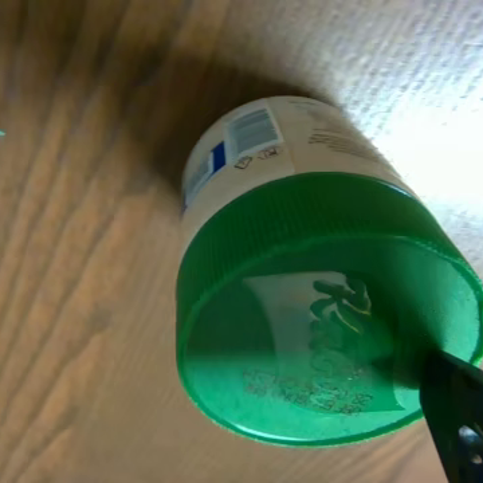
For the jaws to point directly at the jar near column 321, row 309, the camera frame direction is up.
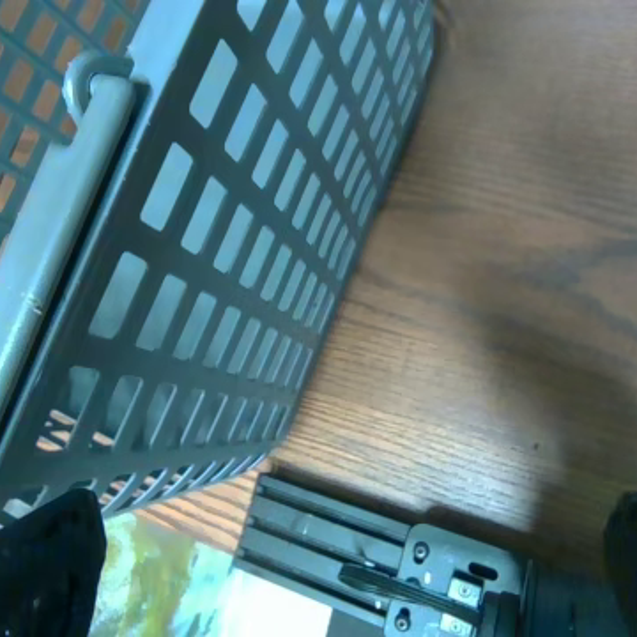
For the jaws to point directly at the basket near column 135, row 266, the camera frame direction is up.
